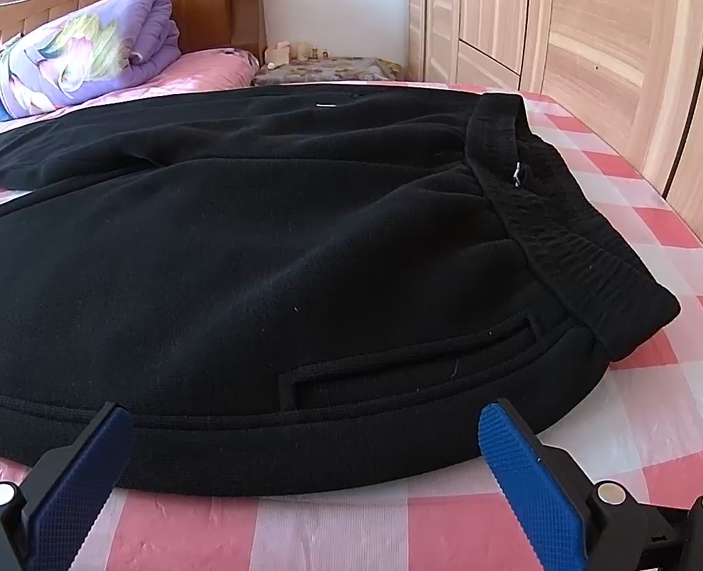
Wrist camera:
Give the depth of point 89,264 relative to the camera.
About 0.229m from the camera.

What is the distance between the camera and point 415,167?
The camera is 0.295m from point 415,167.

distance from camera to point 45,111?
Looks like 0.995m.

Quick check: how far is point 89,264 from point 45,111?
Roughly 1.246m.

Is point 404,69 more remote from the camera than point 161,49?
yes

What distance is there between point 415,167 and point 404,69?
roughly 1.605m

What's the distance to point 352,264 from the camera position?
Its depth is about 0.198m.

